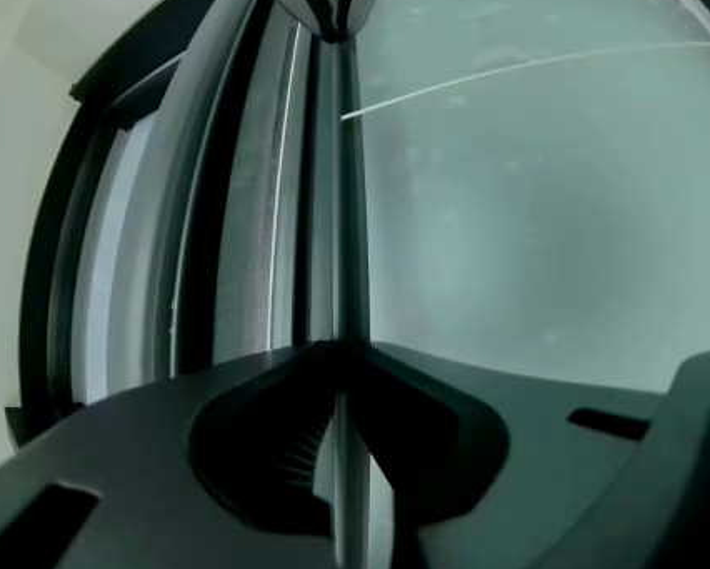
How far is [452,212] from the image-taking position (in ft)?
0.561

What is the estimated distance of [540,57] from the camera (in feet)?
0.490

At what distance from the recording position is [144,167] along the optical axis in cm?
10.8

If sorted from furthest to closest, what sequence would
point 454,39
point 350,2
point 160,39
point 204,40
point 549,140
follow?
point 160,39, point 454,39, point 549,140, point 204,40, point 350,2

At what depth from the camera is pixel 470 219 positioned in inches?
6.59

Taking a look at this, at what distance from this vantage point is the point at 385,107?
7.45 inches

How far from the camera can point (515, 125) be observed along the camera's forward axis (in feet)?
0.520

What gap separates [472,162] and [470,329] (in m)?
0.122

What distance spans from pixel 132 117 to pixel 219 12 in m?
0.573

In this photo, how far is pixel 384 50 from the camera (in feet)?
0.634

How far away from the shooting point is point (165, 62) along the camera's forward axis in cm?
33.8

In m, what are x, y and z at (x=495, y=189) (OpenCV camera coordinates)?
(0.105, -0.065, 0.163)

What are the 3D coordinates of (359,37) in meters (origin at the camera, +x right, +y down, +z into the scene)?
(0.009, -0.281, 0.203)

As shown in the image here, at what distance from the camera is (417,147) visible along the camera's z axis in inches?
7.08

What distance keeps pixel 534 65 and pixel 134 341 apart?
14.29 inches

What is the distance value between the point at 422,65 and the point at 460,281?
20.6cm

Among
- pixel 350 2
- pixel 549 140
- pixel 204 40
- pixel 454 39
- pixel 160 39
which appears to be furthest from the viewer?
pixel 160 39

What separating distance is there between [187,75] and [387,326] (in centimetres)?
22.4

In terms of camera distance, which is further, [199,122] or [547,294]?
[547,294]

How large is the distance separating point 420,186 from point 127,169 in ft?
1.871

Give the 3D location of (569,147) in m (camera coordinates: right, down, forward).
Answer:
(0.173, -0.097, 0.146)

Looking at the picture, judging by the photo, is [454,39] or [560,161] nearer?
[560,161]
